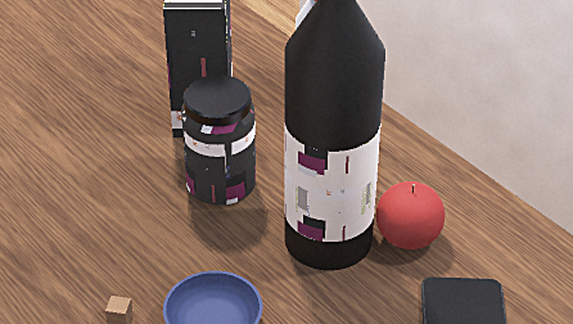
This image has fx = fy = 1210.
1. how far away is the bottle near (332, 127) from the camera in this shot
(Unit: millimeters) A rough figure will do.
The range from the camera to the bottle near (332, 127) is 1051 millimeters.
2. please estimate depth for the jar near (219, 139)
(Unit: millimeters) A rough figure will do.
The depth at the jar near (219, 139) is 1172 millimeters.
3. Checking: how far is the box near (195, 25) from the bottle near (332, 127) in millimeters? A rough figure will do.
The box near (195, 25) and the bottle near (332, 127) sit about 237 millimeters from each other.
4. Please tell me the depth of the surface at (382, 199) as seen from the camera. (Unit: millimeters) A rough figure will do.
The picture puts the surface at (382, 199) at a depth of 1177 millimeters.
